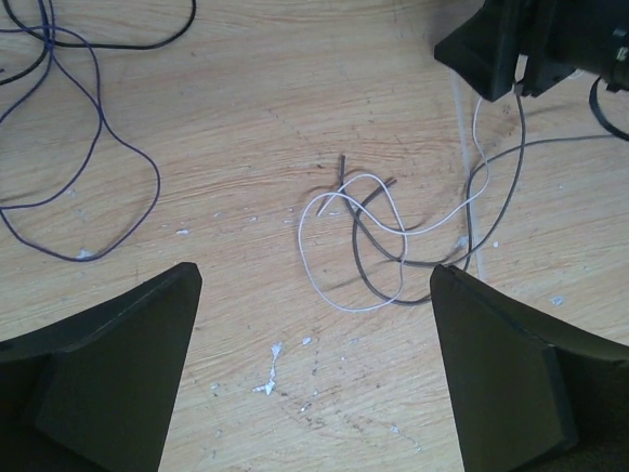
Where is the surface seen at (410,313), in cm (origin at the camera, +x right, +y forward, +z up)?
(8.1, 35.7, -6.5)

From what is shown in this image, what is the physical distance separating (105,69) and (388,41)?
0.732 ft

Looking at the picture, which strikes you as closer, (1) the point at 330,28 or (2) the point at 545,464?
(2) the point at 545,464

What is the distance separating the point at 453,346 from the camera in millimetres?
125

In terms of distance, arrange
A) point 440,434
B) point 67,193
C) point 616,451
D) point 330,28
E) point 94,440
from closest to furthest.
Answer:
point 616,451, point 94,440, point 67,193, point 330,28, point 440,434

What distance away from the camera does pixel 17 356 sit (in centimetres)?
6.6

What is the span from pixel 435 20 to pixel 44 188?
340mm

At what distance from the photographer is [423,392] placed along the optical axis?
35.9 cm

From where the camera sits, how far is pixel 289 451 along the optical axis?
0.33 metres

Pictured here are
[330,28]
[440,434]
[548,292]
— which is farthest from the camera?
[548,292]

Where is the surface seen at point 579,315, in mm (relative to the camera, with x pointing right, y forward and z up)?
(254, 406, -76)

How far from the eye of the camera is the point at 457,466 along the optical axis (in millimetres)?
367

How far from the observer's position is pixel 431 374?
0.36 metres

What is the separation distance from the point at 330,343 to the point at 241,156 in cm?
16.1

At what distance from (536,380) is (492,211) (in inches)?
12.90

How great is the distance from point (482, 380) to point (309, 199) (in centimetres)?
24.3

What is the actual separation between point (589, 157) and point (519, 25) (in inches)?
8.37

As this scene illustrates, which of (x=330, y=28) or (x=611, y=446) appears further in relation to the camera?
(x=330, y=28)

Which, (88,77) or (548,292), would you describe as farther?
(548,292)

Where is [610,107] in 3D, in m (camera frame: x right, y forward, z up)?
(0.297, 0.420, 0.129)

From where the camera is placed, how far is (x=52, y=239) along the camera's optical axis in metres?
0.28

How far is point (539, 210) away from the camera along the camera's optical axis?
15.52 inches

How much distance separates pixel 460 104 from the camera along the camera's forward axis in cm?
37.2
